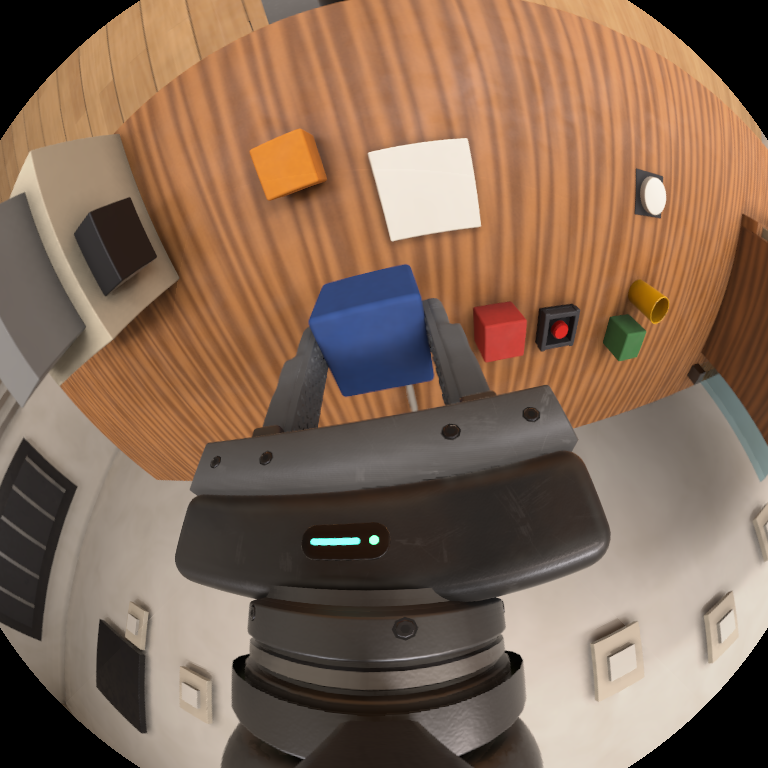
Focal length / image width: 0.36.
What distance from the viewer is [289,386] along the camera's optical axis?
0.112m

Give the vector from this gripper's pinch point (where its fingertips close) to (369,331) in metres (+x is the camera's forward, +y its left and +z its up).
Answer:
(-0.020, 0.001, -0.007)

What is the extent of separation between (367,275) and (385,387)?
0.066 m

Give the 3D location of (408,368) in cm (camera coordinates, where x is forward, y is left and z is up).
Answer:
(14.8, -1.3, 0.8)

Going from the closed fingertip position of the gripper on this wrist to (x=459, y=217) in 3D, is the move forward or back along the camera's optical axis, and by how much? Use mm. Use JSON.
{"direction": "forward", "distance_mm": 90}

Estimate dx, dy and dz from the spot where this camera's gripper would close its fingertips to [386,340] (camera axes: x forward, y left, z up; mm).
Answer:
(-16, -7, -11)

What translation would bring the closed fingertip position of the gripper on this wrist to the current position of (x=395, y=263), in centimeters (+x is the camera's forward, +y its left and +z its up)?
(13.5, -1.9, 10.2)

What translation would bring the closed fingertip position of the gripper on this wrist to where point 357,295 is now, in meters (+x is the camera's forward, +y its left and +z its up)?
(-0.018, 0.007, 0.012)

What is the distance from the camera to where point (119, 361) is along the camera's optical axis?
35.3 cm

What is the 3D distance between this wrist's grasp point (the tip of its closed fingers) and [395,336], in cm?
2.3

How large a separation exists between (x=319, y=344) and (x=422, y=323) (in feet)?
0.172

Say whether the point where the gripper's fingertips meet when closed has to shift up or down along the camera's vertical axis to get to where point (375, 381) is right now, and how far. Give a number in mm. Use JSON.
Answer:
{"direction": "down", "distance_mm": 31}

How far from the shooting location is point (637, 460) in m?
0.778

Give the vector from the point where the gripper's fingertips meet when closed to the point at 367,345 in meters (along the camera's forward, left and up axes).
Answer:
(-0.014, 0.002, -0.013)

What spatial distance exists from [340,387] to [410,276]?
73 mm

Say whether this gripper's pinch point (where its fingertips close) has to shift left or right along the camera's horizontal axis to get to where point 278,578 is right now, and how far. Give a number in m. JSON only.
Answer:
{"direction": "left", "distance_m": 0.016}

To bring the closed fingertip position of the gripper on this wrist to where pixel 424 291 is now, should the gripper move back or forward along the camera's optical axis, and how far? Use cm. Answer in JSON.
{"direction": "forward", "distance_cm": 16.0}

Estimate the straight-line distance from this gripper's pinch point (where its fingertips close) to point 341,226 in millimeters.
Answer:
173

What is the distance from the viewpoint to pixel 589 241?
24.9 cm

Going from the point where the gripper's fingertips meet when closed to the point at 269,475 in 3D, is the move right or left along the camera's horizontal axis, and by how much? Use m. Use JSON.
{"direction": "left", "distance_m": 0.025}
